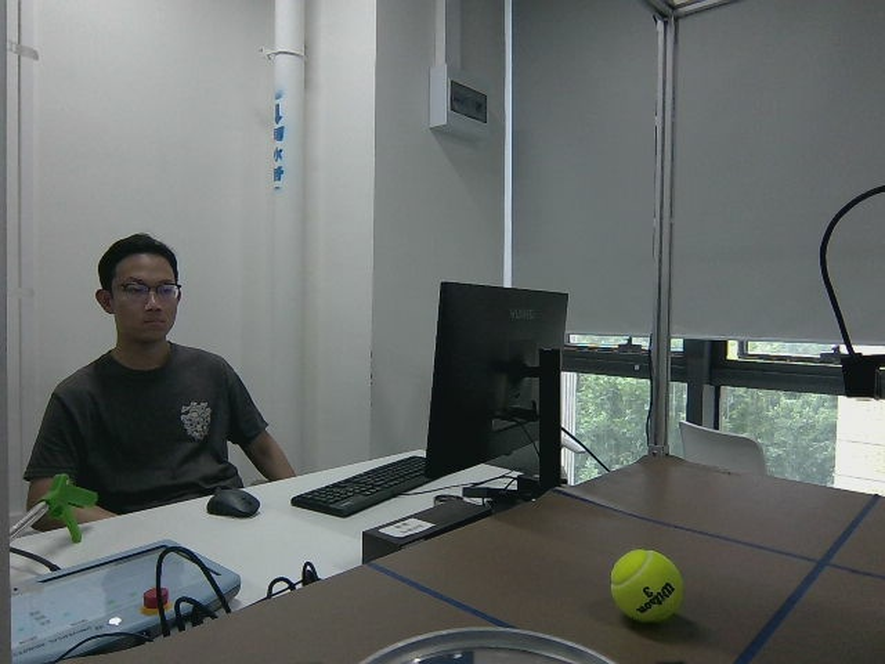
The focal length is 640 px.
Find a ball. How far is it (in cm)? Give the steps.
Pixel: (646, 580)
Opposite edges: (611, 585), (682, 585)
Size in pixels = 682 - 611 = 71 px
Physical size ~ 6.6 cm
Depth = focal length * physical size / size in pixels = 640 * 6.6 / 71 = 59.5 cm
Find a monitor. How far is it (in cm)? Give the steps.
Pixel: (495, 331)
Opposite edges: (493, 459), (507, 288)
Size in pixels = sqrt((507 - 493)**2 + (459 - 288)**2) = 172 px
Physical size ~ 31.5 cm
Depth = focal length * physical size / size in pixels = 640 * 31.5 / 172 = 117.2 cm
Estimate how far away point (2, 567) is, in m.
0.463
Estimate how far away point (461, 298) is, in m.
1.029
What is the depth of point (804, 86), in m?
2.273
